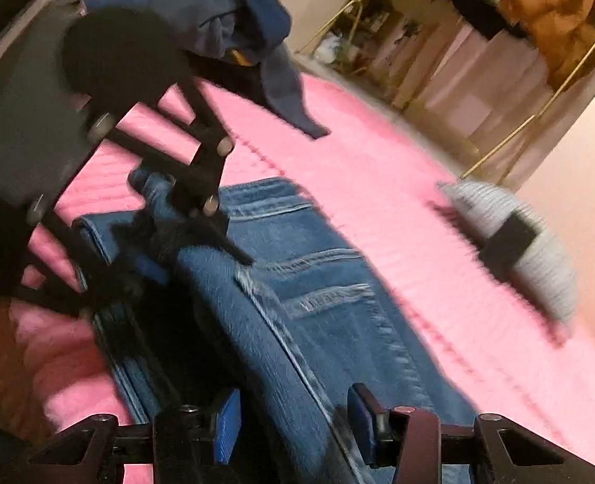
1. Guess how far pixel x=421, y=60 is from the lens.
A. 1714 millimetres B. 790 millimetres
A
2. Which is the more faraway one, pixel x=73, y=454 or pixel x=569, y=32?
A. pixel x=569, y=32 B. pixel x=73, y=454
A
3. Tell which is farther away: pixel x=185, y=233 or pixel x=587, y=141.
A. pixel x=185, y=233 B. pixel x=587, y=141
B
